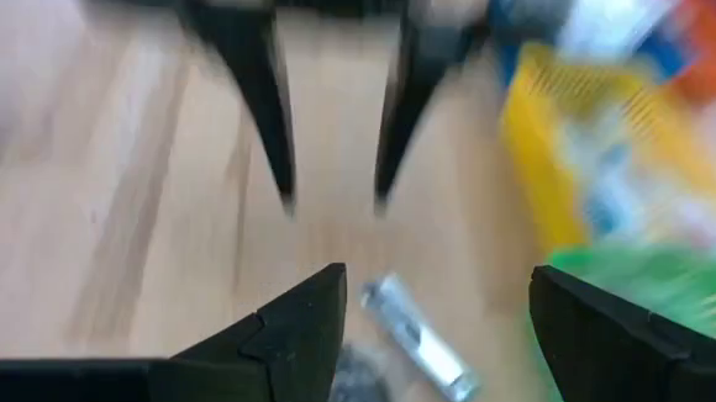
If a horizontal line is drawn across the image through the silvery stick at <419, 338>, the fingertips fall above it.
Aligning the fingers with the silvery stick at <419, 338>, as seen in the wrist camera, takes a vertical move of 0.08 metres down.
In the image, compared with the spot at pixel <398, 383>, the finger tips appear higher.
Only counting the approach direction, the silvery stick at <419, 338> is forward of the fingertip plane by 0.08 metres.
